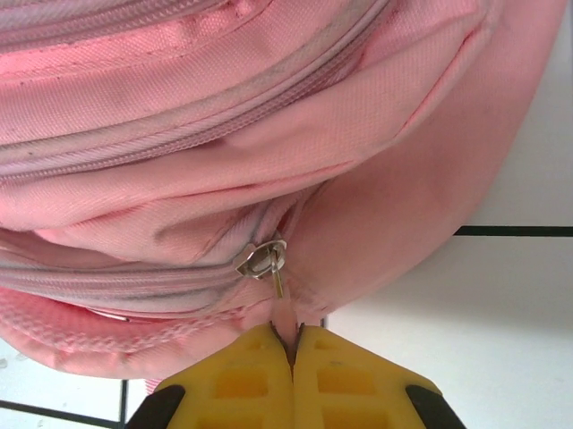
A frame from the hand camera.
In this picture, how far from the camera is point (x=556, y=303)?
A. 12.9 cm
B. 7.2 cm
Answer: A. 12.9 cm
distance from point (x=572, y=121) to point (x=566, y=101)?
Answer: 0.8 cm
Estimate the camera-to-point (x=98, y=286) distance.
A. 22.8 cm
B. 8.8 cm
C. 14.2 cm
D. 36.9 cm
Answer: B. 8.8 cm
